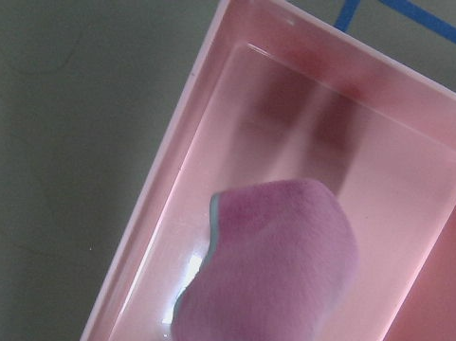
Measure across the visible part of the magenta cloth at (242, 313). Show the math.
Physical size ~ 6.4 cm
Edges: (182, 293), (313, 337)
Apparent size = sqrt((313 - 182)**2 + (337 - 293)**2) = 138 px
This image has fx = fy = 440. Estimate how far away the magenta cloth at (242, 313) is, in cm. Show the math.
Distance = focal length * physical size / apparent size = 440 * 6.4 / 138 = 20.4 cm
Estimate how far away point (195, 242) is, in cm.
34.9
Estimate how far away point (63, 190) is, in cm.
33.4
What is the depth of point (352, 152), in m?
0.349
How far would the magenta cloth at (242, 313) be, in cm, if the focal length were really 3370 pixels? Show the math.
Distance = focal length * physical size / apparent size = 3370 * 6.4 / 138 = 156.3 cm
